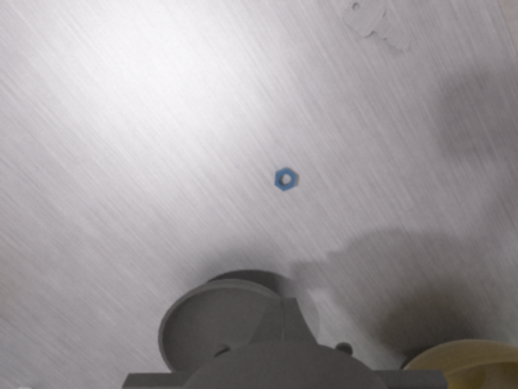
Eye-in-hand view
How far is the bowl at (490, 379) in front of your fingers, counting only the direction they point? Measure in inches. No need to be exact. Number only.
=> 3
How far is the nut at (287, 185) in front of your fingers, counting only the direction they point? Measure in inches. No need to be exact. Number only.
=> 3
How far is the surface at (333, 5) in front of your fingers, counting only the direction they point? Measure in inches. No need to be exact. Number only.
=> 3
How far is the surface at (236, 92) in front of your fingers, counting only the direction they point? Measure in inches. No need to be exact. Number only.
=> 3
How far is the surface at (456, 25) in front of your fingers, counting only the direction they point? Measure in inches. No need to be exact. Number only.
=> 3
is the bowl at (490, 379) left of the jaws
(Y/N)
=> N
